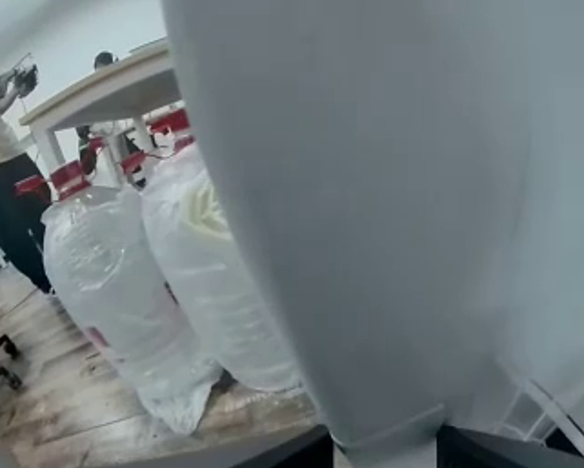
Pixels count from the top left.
Prompt: closest to cam between the spot at x=308, y=412 and the spot at x=151, y=334?
Options: the spot at x=308, y=412 | the spot at x=151, y=334
Response: the spot at x=308, y=412

Prompt: closest to cam between the spot at x=166, y=135 and the spot at x=297, y=443?
Options: the spot at x=166, y=135 | the spot at x=297, y=443
Response: the spot at x=297, y=443

Prompt: closest to cam between the spot at x=186, y=328 and the spot at x=275, y=348?
Options: the spot at x=186, y=328 | the spot at x=275, y=348
Response: the spot at x=275, y=348

Prompt: is the spot at x=195, y=366 further away than 20 cm from cam
Options: Yes | No
Response: Yes

